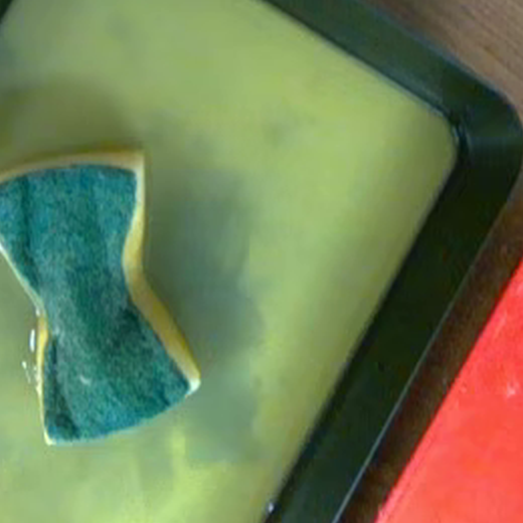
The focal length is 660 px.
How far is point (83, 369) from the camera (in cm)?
21.1
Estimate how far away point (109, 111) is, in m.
0.234
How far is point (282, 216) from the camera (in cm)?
25.4
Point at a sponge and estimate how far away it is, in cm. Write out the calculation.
Pixel: (61, 208)
Opposite edges: (55, 162), (130, 425)
Apparent span = √((130 - 55)² + (425 - 162)²) = 273 px
True span ≈ 9.0 cm
Depth = focal length × true span / apparent span = 660 × 9.0 / 273 = 21.8 cm
